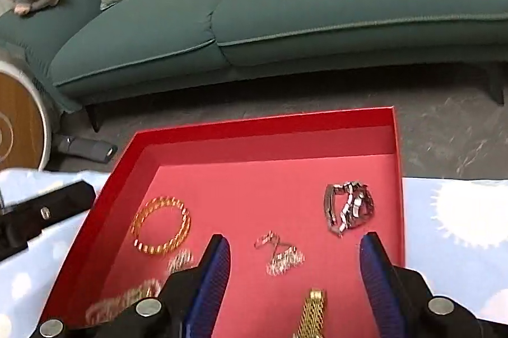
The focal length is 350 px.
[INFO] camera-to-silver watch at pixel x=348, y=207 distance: 233 millimeters
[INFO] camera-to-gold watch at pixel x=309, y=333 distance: 181 millimeters
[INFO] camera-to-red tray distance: 279 millimeters
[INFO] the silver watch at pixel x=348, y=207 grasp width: 36 millimeters
